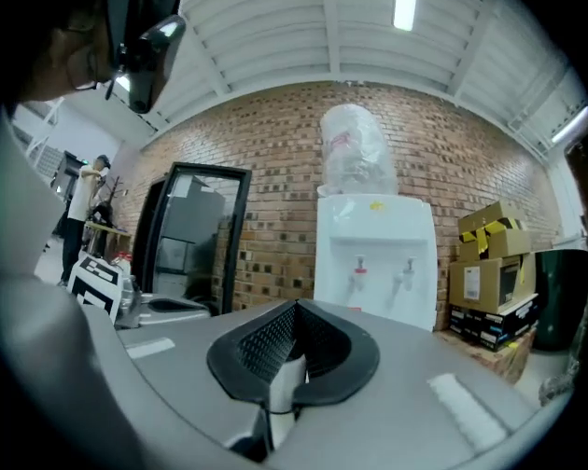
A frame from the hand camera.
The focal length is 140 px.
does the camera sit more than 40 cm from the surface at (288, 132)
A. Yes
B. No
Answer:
A
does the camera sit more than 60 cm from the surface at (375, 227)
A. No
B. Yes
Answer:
A
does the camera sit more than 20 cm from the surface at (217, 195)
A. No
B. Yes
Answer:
B
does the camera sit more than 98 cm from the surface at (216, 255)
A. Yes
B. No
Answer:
B
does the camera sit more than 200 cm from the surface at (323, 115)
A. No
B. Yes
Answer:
A
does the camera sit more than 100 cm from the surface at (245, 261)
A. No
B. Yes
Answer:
A
